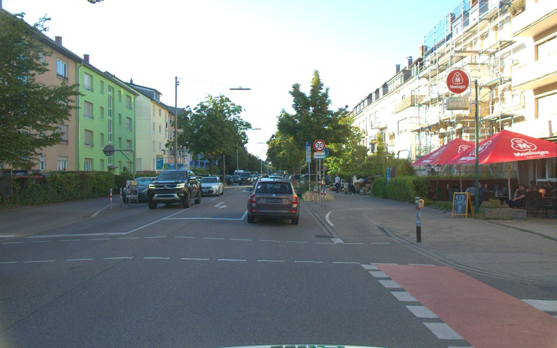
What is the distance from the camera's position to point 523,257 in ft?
30.8

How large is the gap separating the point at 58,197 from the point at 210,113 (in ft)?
99.3

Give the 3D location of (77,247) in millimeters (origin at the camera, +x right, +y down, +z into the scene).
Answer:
(-4483, 1582, 10236)

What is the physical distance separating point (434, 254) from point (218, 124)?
47.3 meters

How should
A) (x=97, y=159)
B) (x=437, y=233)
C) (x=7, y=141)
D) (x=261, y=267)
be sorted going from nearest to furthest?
(x=261, y=267) → (x=437, y=233) → (x=7, y=141) → (x=97, y=159)

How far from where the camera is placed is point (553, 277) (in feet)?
24.8

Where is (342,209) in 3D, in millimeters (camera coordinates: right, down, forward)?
(2690, 1657, 21182)

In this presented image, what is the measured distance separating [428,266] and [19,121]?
16515 millimetres

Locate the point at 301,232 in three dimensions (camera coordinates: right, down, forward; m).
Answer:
(0.54, 1.69, 13.61)

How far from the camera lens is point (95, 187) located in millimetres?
30048

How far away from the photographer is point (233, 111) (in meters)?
56.3

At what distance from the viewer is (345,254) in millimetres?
9647

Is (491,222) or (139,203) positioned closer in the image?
(491,222)

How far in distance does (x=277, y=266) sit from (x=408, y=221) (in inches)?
335

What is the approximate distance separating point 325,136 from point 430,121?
34.2 ft

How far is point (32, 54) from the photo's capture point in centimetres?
2063

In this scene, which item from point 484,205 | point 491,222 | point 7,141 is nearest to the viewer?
point 491,222

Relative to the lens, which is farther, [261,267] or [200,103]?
[200,103]

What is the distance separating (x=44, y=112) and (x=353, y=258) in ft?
52.3

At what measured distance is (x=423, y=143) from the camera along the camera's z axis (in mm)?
40135

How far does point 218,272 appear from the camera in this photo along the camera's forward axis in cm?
737

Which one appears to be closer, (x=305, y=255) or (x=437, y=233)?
(x=305, y=255)

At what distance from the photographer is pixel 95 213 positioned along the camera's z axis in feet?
63.4
